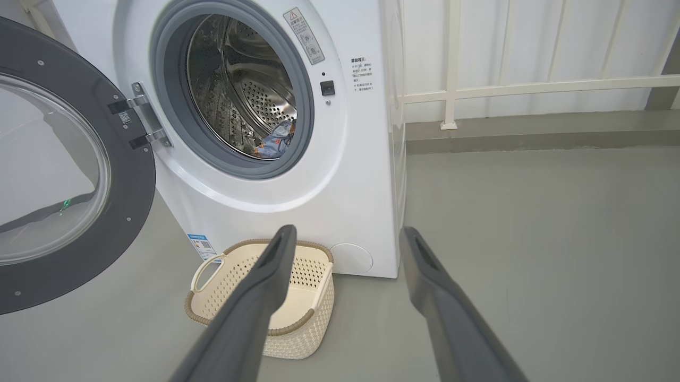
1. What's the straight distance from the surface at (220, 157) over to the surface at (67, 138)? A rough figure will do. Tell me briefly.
Around 0.24 m.
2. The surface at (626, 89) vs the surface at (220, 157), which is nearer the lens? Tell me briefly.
Looks like the surface at (220, 157).
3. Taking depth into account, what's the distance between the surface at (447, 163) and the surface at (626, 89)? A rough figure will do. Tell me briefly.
Best guess: 0.79 m.
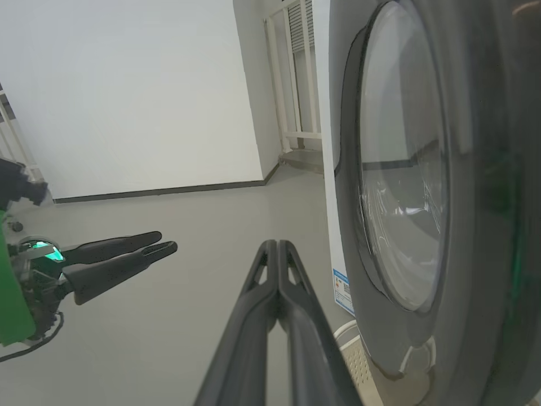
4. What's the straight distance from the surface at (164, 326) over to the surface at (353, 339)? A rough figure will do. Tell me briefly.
Around 0.50 m.
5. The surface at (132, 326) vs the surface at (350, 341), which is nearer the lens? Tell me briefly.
Looks like the surface at (350, 341).
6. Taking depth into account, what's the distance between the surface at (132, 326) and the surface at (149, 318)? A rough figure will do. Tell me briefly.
Best guess: 0.04 m.
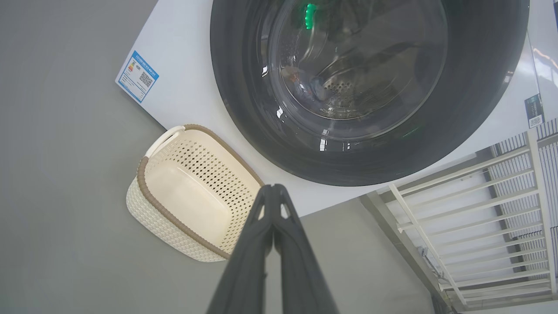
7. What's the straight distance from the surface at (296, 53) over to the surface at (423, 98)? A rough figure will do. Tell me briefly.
Around 0.24 m.
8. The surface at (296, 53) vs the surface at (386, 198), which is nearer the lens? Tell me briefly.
Looks like the surface at (296, 53).
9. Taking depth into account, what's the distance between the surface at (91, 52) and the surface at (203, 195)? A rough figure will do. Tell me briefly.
Best guess: 0.44 m.
